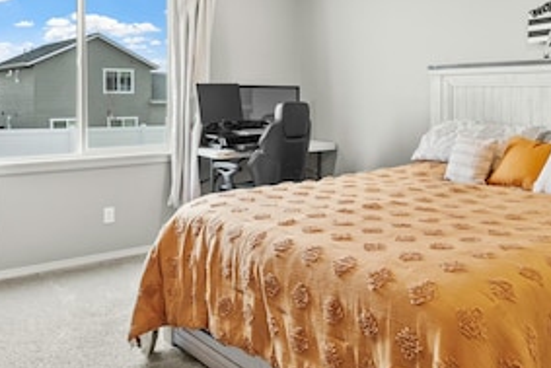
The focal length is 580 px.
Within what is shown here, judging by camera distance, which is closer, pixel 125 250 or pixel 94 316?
pixel 94 316

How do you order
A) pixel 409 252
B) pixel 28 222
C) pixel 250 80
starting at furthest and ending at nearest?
pixel 250 80, pixel 28 222, pixel 409 252

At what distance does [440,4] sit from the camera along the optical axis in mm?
4038

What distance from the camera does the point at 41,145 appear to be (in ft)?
14.8

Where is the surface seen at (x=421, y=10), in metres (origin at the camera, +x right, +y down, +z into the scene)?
(1.13, -1.34, 4.21)

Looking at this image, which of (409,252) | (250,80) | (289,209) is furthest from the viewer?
(250,80)

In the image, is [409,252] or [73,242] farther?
[73,242]

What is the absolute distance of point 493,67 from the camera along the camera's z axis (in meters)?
3.61

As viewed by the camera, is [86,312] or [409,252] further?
[86,312]

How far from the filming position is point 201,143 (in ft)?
15.8

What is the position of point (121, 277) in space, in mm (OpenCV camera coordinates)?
(-1004, 597, 4258)

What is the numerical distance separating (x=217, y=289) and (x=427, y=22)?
2735mm

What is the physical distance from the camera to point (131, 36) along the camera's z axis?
4781mm

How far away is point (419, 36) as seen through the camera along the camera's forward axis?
4261 millimetres

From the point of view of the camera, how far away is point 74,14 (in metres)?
4.51

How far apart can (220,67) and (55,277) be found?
2.04 m

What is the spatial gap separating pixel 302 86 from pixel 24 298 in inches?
113

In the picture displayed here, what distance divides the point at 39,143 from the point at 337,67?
244 cm

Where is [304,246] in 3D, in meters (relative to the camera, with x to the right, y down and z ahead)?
(0.11, 0.21, 2.10)

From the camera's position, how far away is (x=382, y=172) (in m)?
3.67

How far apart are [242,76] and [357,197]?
102 inches

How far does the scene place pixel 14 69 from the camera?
4354 millimetres

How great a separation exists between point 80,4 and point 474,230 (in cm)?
357
